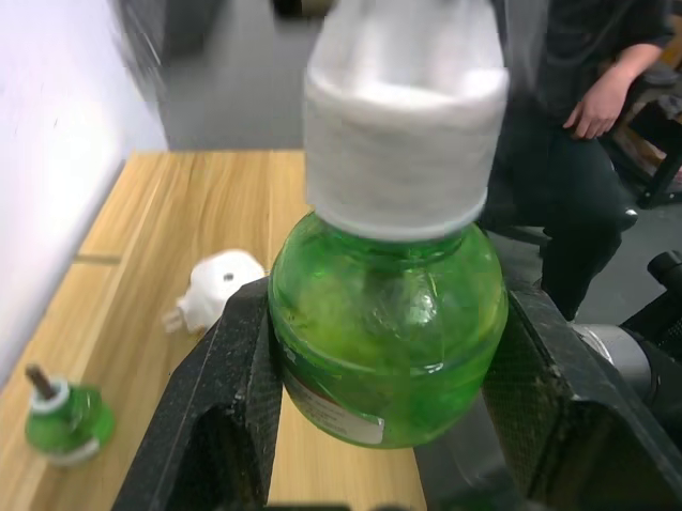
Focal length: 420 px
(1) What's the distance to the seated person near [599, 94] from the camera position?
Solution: approximately 86.8 cm
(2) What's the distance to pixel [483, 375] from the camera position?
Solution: approximately 7.3 cm
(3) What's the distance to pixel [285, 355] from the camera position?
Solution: approximately 7.3 cm
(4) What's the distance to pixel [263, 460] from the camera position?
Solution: approximately 6.7 cm
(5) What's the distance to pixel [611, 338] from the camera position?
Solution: approximately 33.3 cm
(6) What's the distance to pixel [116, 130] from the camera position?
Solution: approximately 55.4 cm
